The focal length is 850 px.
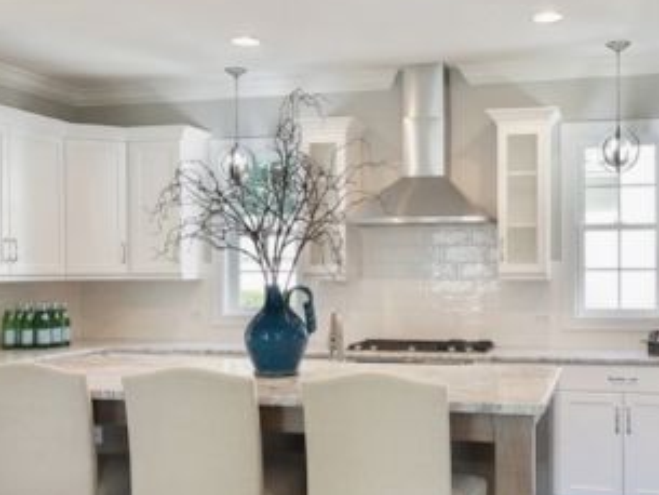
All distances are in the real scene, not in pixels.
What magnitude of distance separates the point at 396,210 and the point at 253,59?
1281 millimetres

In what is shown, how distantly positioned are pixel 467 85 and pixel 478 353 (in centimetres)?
173

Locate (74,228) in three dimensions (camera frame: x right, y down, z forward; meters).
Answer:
(-1.66, -0.13, 5.73)

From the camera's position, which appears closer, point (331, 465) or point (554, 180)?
point (331, 465)

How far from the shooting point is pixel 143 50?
16.8ft

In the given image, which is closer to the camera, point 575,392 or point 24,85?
point 575,392

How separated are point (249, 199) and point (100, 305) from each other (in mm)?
3009

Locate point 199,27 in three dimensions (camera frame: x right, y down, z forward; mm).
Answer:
(-675, -1161, 4576)

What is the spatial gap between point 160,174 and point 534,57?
252 cm

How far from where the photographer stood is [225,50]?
200 inches

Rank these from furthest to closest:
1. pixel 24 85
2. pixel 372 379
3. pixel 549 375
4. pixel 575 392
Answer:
1. pixel 24 85
2. pixel 575 392
3. pixel 549 375
4. pixel 372 379

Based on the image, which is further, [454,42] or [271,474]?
[454,42]

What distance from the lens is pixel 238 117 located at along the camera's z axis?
235 inches

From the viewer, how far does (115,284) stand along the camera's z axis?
246 inches

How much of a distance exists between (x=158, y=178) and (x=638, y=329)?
322cm

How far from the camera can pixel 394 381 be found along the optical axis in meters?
2.53

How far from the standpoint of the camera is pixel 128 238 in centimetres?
577

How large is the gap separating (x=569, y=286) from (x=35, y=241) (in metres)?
3.33

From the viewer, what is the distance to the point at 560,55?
5059mm

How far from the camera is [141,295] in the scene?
6195mm

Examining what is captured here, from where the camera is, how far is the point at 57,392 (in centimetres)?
287

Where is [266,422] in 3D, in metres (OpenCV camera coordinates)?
(-0.21, 0.59, 2.88)

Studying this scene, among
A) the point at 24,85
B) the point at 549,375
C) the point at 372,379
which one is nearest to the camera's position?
the point at 372,379
